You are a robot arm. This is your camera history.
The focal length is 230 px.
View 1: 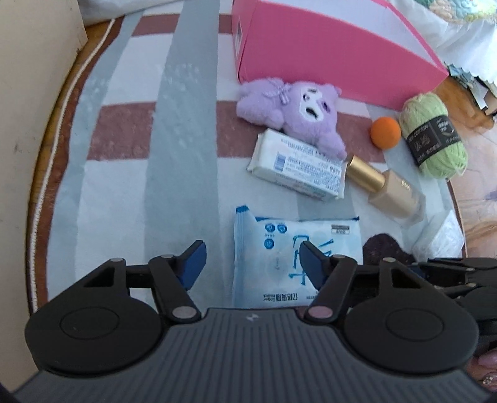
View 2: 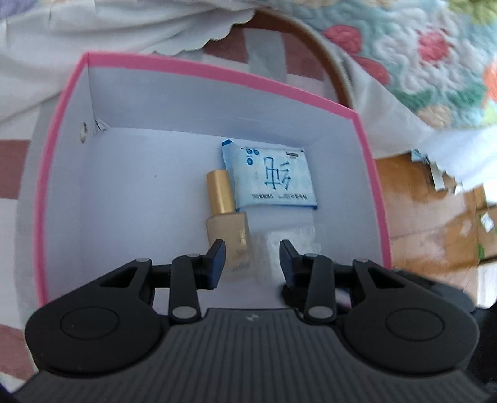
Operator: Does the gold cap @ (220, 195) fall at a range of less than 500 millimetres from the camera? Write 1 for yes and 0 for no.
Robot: 1
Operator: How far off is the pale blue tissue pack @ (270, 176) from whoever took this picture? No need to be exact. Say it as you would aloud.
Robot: two hundred sixty-eight millimetres
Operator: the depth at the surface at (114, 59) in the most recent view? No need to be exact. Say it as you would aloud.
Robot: one hundred thirty-one millimetres
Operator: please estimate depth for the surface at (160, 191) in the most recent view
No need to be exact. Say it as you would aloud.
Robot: two hundred twenty-six millimetres
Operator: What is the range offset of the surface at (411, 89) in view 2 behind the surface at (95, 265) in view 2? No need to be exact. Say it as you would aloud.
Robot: forty-eight millimetres
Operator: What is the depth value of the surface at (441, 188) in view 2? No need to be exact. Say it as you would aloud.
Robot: six hundred six millimetres
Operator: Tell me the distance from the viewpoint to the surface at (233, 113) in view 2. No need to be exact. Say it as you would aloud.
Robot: two hundred twenty-nine millimetres
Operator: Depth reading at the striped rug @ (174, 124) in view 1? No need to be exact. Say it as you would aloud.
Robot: two hundred twelve millimetres
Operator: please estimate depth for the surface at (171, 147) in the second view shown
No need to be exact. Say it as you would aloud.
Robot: two hundred forty-three millimetres
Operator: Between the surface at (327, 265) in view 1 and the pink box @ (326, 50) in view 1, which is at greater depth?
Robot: the pink box @ (326, 50) in view 1
